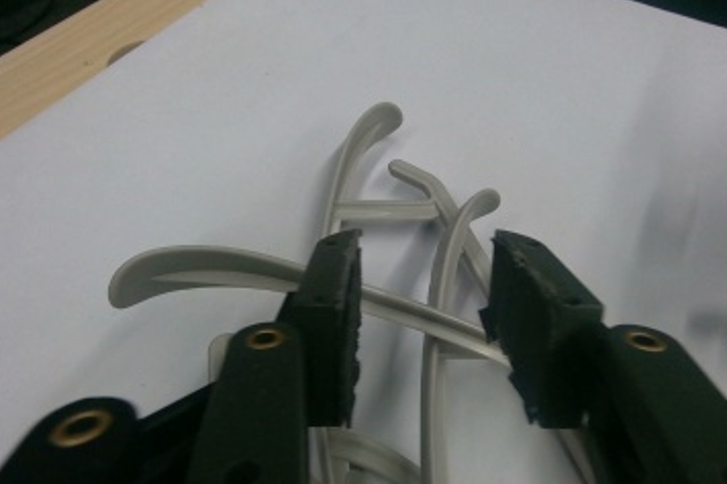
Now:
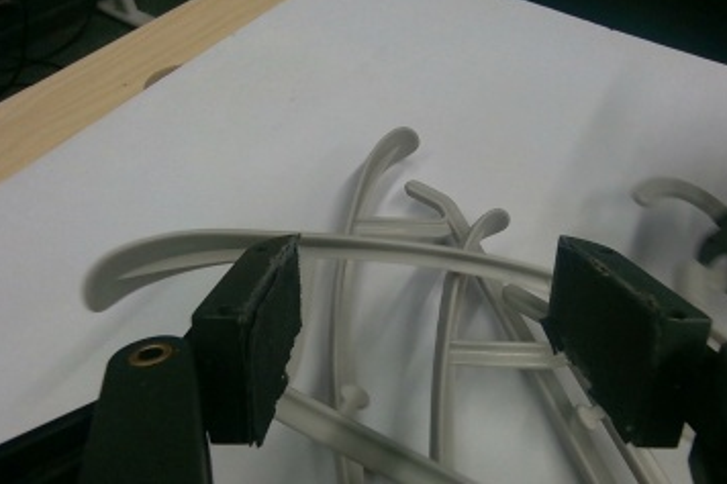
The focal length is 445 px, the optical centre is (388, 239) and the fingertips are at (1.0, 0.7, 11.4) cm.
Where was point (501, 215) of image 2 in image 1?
[491, 196]
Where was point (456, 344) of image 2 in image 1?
[446, 334]
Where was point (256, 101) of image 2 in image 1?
[228, 77]
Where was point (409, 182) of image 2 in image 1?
[393, 162]
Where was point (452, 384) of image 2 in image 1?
[441, 378]
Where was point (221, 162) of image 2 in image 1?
[192, 145]
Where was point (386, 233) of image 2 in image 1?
[370, 217]
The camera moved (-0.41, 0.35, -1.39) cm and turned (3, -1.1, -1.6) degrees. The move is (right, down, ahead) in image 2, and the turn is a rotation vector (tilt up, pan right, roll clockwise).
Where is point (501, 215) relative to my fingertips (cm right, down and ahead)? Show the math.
Match in image 1: (491, 196)
Lens distortion: small
Without the rotation = (491, 196) rotated by (-3, 1.1, 1.6) degrees = (501, 222)
Shift in y = 222 - 215 = 7 px, too small to triangulate
Depth ≈ 22.8 cm
Right of the camera = (x - centre x) * depth / focal length = (501 - 388) * 22.8 / 445 = 5.8 cm
Down from the camera = (y - centre y) * depth / focal length = (215 - 239) * 22.8 / 445 = -1.2 cm
From the fingertips = (right, down, depth) - fingertips = (5.8, -1.2, 22.8) - (1.0, 0.7, 11.4) = (4.8, -1.9, 11.4) cm
Would closing now pinch that exact spot? no
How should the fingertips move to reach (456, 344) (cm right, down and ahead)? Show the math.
Match in image 1: (446, 334)
Lens distortion: small
Without the rotation = (446, 334) rotated by (-3, 1.1, 1.6) degrees = (452, 361)
Shift in y = 361 - 344 = 17 px
Pixels from centre = 361 - 239 = 122 px
Depth = (focal length * move down - pixels from centre * move ahead) / shift = (445 * 0.35 - 122 * (-1.39)) / 17 = (155.75 - (-169.58)) / 17 = 325.33 / 17 = 19.1 cm
Right of the camera = (x - centre x) * depth / focal length = (456 - 388) * 19.1 / 445 = 2.9 cm
Down from the camera = (y - centre y) * depth / focal length = (344 - 239) * 19.1 / 445 = 4.5 cm
From the fingertips = (right, down, depth) - fingertips = (2.9, 4.5, 19.1) - (1.0, 0.7, 11.4) = (1.9, 3.8, 7.7) cm
Would closing now pinch that exact spot? no
